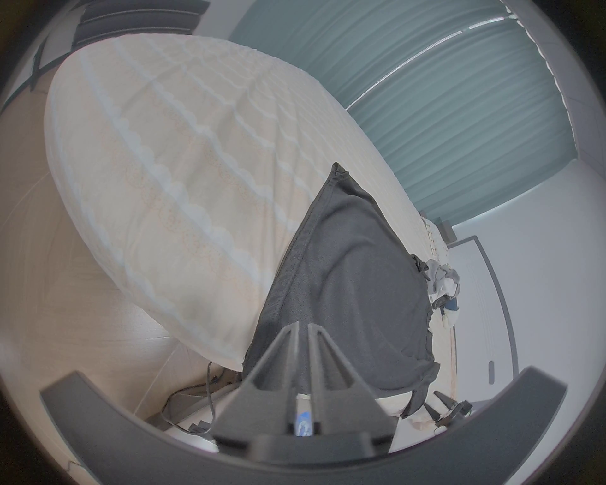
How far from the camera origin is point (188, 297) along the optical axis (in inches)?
4.20

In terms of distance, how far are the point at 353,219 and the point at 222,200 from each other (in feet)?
0.728

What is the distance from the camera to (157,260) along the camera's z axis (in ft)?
0.320

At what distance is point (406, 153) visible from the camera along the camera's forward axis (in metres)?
1.308

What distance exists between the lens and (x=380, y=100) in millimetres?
1084

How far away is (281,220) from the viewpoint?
18.6 centimetres

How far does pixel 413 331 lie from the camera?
0.326 m

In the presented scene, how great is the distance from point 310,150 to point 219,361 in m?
0.359

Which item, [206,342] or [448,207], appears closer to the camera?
[206,342]

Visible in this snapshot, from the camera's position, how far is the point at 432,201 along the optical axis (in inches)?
59.24

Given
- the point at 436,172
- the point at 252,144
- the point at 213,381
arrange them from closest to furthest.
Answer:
the point at 252,144 < the point at 213,381 < the point at 436,172

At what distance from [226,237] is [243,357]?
110 millimetres

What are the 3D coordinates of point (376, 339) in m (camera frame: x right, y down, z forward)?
(0.112, 0.147, 0.212)

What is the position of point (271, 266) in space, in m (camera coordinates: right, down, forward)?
(-0.030, 0.023, 0.157)

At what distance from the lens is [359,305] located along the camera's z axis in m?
0.211

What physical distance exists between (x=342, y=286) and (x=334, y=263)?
0.031 metres

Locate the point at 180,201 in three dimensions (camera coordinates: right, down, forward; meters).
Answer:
(-0.102, -0.034, 0.116)

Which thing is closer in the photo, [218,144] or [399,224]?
[218,144]

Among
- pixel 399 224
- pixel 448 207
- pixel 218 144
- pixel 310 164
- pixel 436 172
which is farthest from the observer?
pixel 448 207

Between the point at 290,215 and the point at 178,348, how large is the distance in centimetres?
50.3

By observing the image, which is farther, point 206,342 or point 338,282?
point 338,282

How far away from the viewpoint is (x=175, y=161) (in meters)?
0.121

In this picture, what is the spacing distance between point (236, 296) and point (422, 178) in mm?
1948
